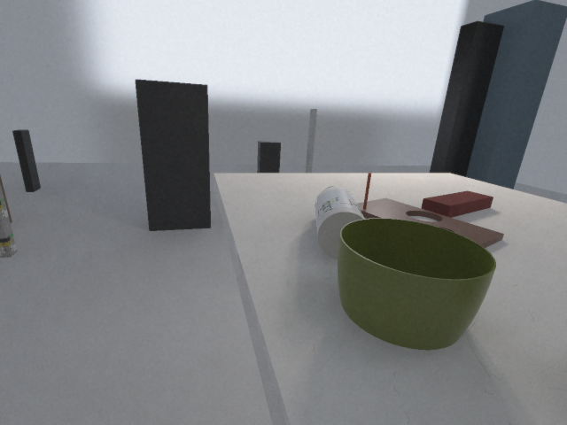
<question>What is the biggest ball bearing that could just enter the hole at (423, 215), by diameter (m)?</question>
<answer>0.048 m</answer>
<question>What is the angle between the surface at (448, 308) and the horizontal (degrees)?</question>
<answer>86 deg</answer>
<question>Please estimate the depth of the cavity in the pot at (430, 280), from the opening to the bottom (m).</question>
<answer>0.049 m</answer>
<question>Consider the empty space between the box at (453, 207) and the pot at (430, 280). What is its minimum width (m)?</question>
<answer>0.223 m</answer>
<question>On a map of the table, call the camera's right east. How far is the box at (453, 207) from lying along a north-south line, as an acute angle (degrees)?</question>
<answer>56 deg</answer>
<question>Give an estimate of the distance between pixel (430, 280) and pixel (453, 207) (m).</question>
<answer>0.328 m</answer>
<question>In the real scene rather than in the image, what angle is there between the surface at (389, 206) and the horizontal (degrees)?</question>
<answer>0 deg</answer>
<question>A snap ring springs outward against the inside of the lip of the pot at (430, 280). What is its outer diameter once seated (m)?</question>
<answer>0.099 m</answer>
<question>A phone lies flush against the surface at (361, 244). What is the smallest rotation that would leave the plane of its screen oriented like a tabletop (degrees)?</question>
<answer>85 deg</answer>
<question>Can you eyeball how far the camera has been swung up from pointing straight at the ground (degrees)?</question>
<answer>71 deg</answer>
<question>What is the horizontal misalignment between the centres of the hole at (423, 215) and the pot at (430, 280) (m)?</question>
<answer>0.234 m</answer>
